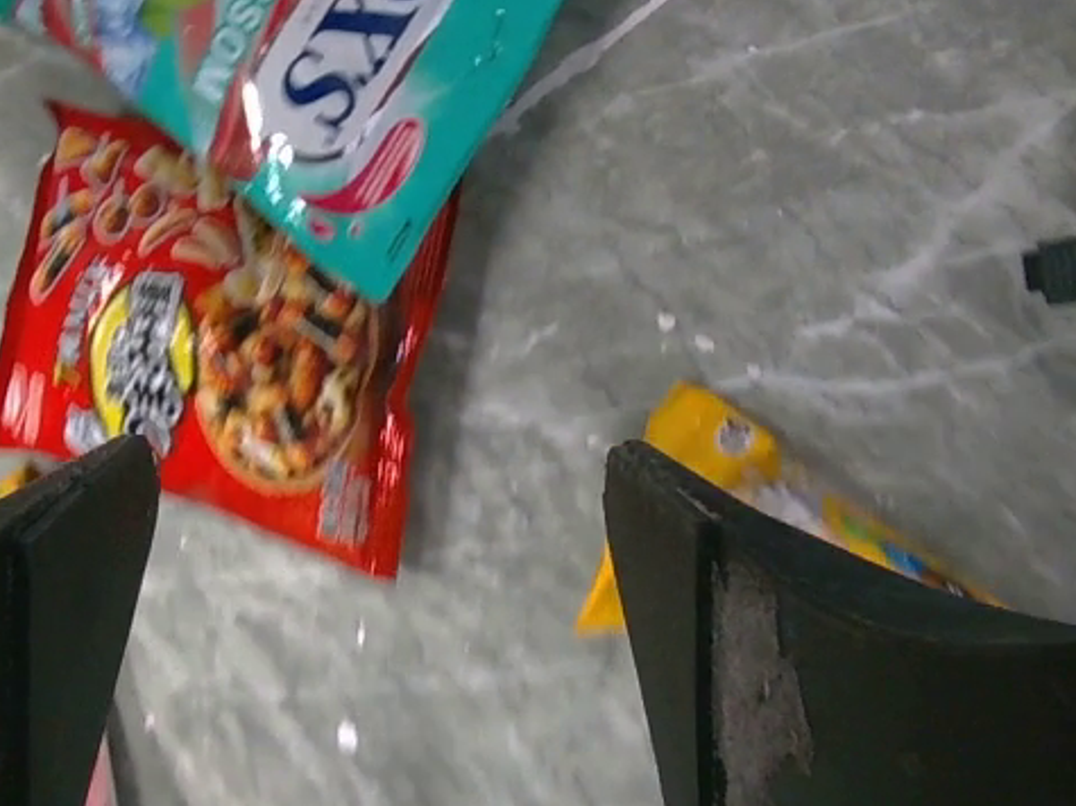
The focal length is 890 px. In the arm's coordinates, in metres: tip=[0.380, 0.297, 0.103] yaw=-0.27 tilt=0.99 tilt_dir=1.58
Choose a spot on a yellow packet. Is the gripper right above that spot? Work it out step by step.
Yellow packet: pixel (696, 426)
Where the gripper would land: (536, 429)
Gap right in the image ~ 0.041 m
Gap up in the image ~ 0.002 m
Image right, in the arm's axes = (cos(yaw), sin(yaw)) = (cos(-0.27), sin(-0.27)) = (0.964, -0.267)
Image up, in the arm's axes = (-sin(yaw), cos(yaw)) = (0.267, 0.964)
Move = gap right * image right + gap up * image up = 0.041 * (0.964, -0.267) + 0.002 * (0.267, 0.964) = (0.040, -0.009) m
Target = tip + move = (0.380, 0.297) + (0.040, -0.009) = (0.420, 0.288) m
Length of the move = sqrt(0.040**2 + (-0.009)**2) = 0.041 m
Lined up (within 0.02 m)? 0.041 >= 0.02, so no
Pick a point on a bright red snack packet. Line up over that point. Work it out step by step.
Bright red snack packet: pixel (166, 320)
Where the gripper would land: (536, 429)
Gap right in the image ~ -0.092 m
Gap up in the image ~ 0.029 m
Image right, in the arm's axes = (cos(yaw), sin(yaw)) = (cos(-0.27), sin(-0.27)) = (0.964, -0.267)
Image up, in the arm's axes = (-sin(yaw), cos(yaw)) = (0.267, 0.964)
Move = gap right * image right + gap up * image up = -0.092 * (0.964, -0.267) + 0.029 * (0.267, 0.964) = (-0.081, 0.053) m
Target = tip + move = (0.380, 0.297) + (-0.081, 0.053) = (0.299, 0.350) m
Length of the move = sqrt((-0.081)**2 + 0.053**2) = 0.097 m
Already lined up (within 0.02 m)? 0.097 >= 0.02, so no
